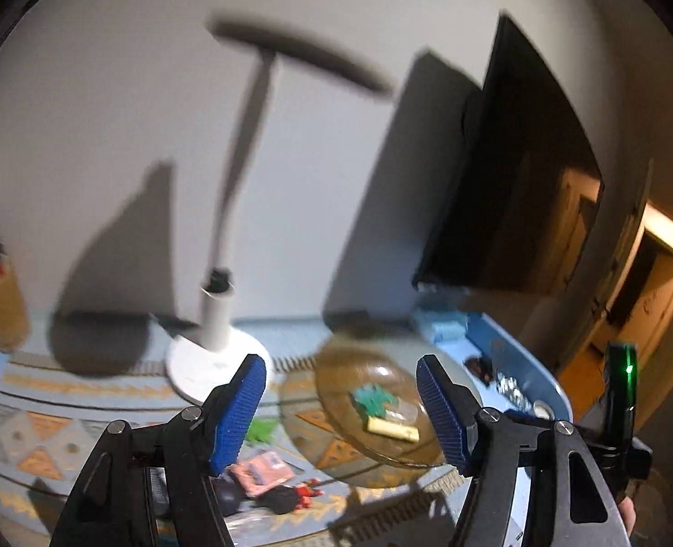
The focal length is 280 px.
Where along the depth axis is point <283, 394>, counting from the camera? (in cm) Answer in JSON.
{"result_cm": 36.6}

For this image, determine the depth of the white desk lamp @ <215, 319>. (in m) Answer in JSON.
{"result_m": 0.349}

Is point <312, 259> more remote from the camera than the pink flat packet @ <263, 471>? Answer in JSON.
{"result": true}

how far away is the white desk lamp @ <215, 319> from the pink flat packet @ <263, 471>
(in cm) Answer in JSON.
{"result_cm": 20.6}

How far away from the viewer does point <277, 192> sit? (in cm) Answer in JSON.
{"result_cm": 38.1}

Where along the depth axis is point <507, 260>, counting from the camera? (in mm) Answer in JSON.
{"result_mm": 534}

